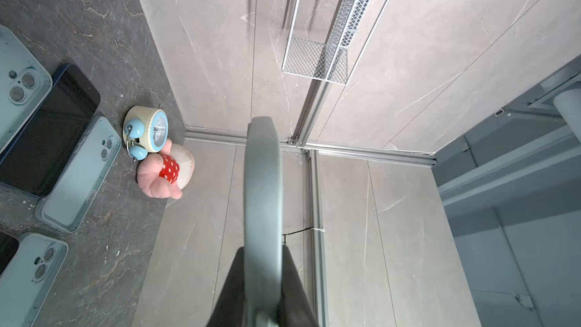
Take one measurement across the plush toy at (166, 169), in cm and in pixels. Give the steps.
Physical size ≈ 14.7 cm
Edges: (150, 197), (180, 145)
Size in the image = √((180 - 150)² + (197 - 145)²) = 60 px
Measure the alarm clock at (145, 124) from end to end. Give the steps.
Physical size ≈ 9.0 cm
Edges: (145, 107), (145, 157)
Size in the image = 157 - 107 = 50 px
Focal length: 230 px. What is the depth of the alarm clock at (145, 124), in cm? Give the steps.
Distance from the camera = focal length × physical size / size in the image = 230 × 9.0 / 50 = 41.4 cm
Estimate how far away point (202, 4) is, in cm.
46.8
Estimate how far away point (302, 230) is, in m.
0.731
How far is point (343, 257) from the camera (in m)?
0.704
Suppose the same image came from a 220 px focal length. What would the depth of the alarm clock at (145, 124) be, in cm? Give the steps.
Distance from the camera = focal length × physical size / size in the image = 220 × 9.0 / 50 = 39.6 cm
